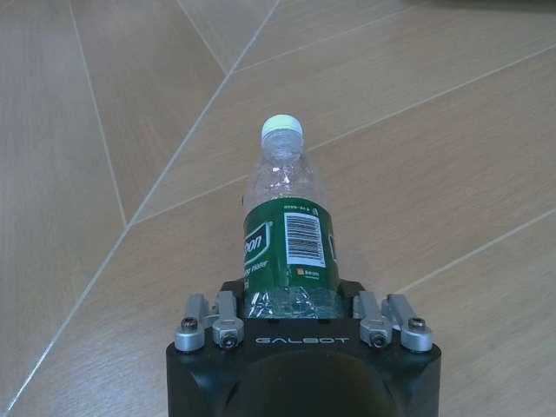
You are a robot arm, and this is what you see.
**Estimate the distance between the camera and the green bottle seen at [288, 244]. I need it in cm. A rough figure will do.**
16

**Camera-to-spot at pixel [130, 294] range? I need it in cm. A rough figure will do.**
24

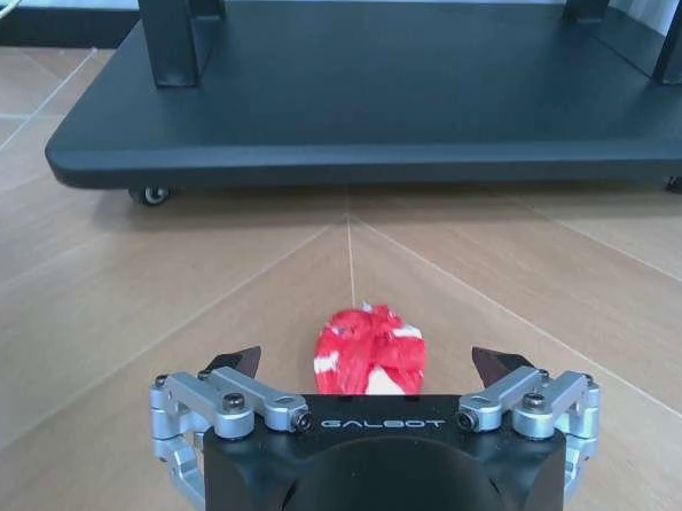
**Estimate the distance between the camera and the spot at pixel [8, 382]. I need it in cm. A rough figure will do.**
31

**Camera-to-red wad seen at [370, 348] range? I need it in cm. A rough figure will do.**
29

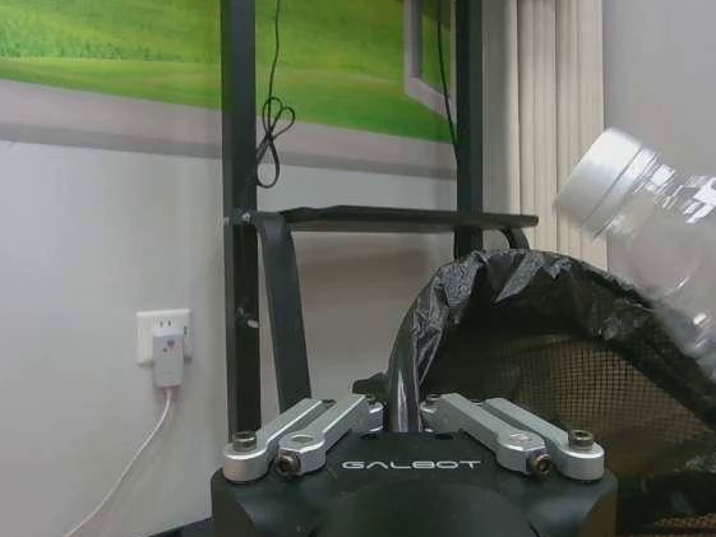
**Estimate the distance between the camera and the spot at pixel [102, 198]. I need it in cm. A rough figure will do.**
78

**Camera-to-spot at pixel [391, 315] range? I need it in cm. A rough figure will do.**
108

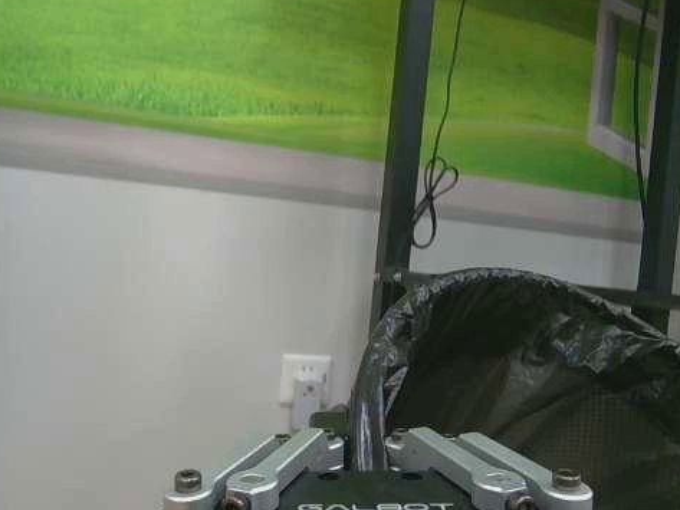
**Estimate the distance between the camera and the spot at pixel [161, 88]. I need it in cm. A rough figure will do.**
89

**Camera-to-bin seen at [555, 413] range? I need it in cm. A rough figure will do.**
28

